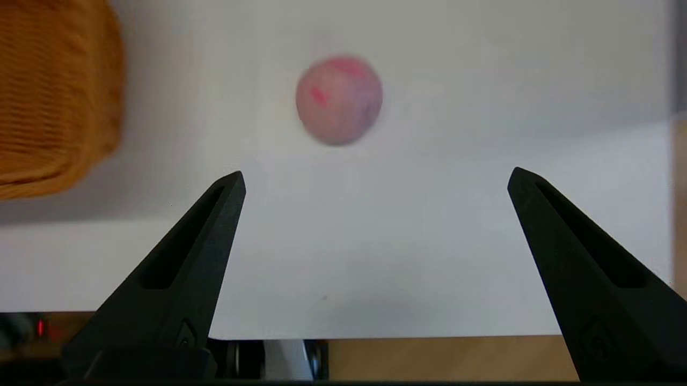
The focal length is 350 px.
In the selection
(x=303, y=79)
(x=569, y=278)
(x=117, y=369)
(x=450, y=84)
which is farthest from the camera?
(x=450, y=84)

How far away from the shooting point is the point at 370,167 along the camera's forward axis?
0.29m

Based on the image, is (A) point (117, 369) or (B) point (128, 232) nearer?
(A) point (117, 369)

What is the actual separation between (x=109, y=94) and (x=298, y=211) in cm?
17.2

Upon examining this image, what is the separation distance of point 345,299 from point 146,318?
0.23 metres

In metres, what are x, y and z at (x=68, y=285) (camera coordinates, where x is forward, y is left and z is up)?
(0.274, 0.219, -0.072)

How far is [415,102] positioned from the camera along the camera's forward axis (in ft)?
0.97

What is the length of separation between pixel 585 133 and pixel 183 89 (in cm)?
34.8

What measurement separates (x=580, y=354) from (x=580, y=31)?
0.33 m

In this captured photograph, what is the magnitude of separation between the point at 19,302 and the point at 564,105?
47.9 cm

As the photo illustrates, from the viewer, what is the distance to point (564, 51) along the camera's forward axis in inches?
12.04

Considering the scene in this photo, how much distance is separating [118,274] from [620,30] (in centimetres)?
48.0

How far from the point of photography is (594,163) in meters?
0.30

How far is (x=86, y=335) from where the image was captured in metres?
0.07

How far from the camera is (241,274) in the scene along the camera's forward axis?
28.1cm

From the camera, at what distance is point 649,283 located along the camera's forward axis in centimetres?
7.7

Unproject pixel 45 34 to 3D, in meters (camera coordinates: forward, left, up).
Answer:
(0.283, 0.244, 0.132)

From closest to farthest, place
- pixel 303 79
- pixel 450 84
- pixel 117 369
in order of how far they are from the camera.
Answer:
pixel 117 369, pixel 303 79, pixel 450 84

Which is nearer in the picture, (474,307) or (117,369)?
(117,369)

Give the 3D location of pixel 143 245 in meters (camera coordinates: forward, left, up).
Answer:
(0.279, 0.163, -0.041)

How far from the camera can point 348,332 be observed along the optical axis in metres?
0.28

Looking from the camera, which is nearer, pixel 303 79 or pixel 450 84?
pixel 303 79

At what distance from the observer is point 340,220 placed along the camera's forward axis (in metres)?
0.29
